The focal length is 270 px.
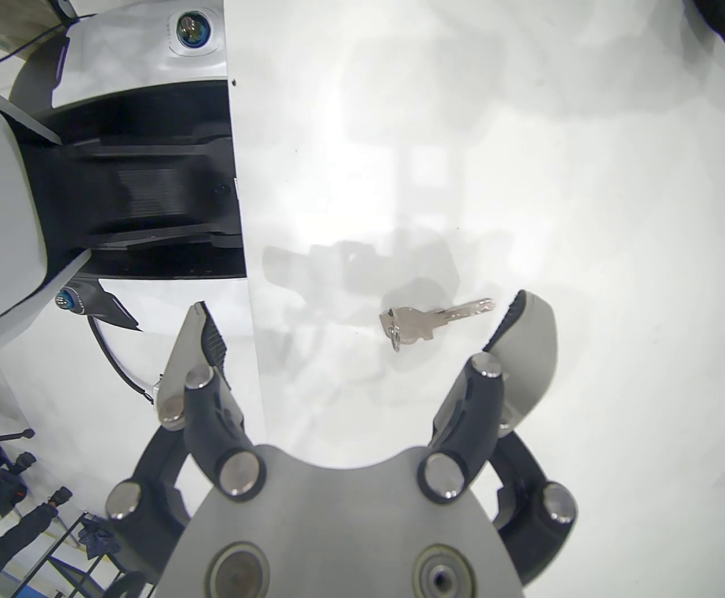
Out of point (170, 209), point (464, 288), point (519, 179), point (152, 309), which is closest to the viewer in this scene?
point (519, 179)

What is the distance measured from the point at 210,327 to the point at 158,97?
1.643 ft

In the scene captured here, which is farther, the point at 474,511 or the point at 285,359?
the point at 285,359

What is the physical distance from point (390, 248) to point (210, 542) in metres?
0.137

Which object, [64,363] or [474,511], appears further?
[64,363]

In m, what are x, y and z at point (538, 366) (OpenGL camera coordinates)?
(0.057, -0.023, -0.079)

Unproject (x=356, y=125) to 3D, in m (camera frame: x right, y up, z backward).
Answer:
(0.003, 0.083, -0.134)

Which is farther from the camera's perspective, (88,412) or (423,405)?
(88,412)

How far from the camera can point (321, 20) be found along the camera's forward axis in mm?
119

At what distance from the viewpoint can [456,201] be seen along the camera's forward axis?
14.0cm

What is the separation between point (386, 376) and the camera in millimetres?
185

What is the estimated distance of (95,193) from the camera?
446mm

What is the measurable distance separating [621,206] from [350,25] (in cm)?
16.2

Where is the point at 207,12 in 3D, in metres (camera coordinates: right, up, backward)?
(-0.196, 0.382, -0.339)

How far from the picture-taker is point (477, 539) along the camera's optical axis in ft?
0.154

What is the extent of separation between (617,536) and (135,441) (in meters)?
1.796

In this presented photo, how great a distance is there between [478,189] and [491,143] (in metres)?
0.022

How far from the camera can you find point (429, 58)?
0.390 feet

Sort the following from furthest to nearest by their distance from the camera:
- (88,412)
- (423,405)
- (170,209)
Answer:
(88,412)
(170,209)
(423,405)

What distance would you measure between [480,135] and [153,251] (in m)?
0.616

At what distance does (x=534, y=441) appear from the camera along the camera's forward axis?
18.7 cm

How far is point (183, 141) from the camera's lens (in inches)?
18.68

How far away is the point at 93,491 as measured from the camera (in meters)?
1.563
